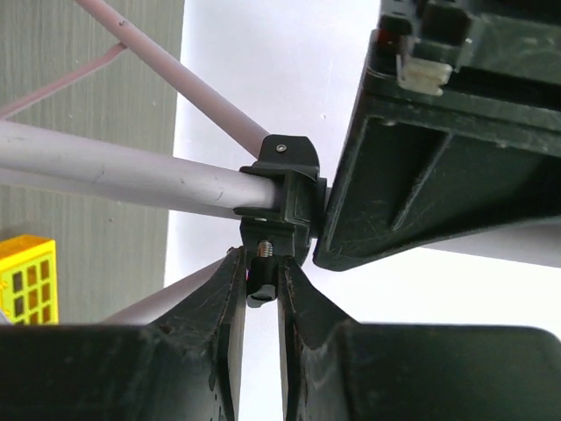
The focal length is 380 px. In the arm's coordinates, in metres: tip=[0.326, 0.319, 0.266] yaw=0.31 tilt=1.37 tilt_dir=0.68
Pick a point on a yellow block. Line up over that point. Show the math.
Yellow block: pixel (11, 265)
Where the gripper would land: (260, 254)
Error right in the image ≈ 0.070 m, after correcting for the viewing angle (in raw pixels, the point is left of the landing spot)
Error up in the image ≈ -0.097 m
Image right, in the arm's axes = (cos(yaw), sin(yaw)) = (cos(0.31), sin(0.31)) = (0.952, 0.305)
Image up, in the arm's axes = (-sin(yaw), cos(yaw)) = (-0.305, 0.952)
Move = error right × image right + error up × image up = 0.070 × (0.952, 0.305) + (-0.097) × (-0.305, 0.952) = (0.096, -0.071) m
Goal = tip + move = (0.326, 0.319) + (0.096, -0.071) = (0.422, 0.248) m
Length of the move = √(0.096² + (-0.071)²) = 0.119 m
Already lined up (within 0.02 m)? 0.119 ≥ 0.02, so no
